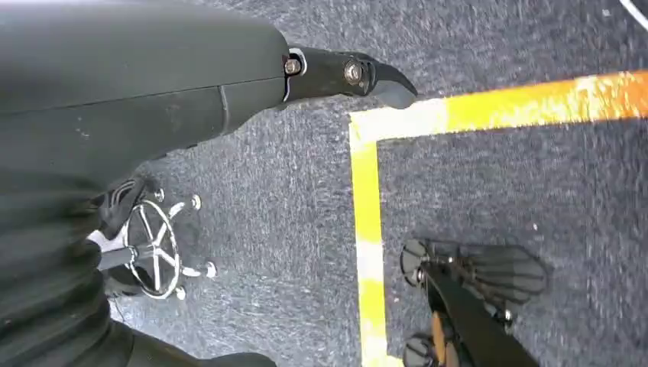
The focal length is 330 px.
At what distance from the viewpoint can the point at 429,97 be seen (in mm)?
349

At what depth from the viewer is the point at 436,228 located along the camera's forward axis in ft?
1.187
